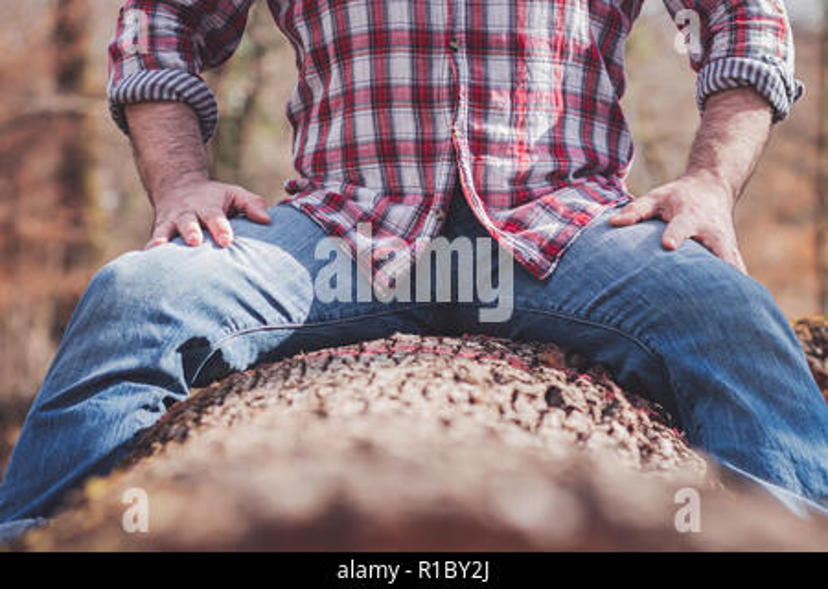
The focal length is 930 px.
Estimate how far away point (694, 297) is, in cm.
95.8
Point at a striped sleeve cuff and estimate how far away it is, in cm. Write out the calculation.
Pixel: (753, 78)
Edge pixels: (700, 74), (801, 91)
Span in pixels = √((801 - 700)² + (91 - 74)²) = 102 px
Physical span ≈ 13.0 cm
Depth = focal length × physical span / span in pixels = 930 × 13.0 / 102 = 118.5 cm
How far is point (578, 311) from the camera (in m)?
1.015
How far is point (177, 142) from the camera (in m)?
1.211
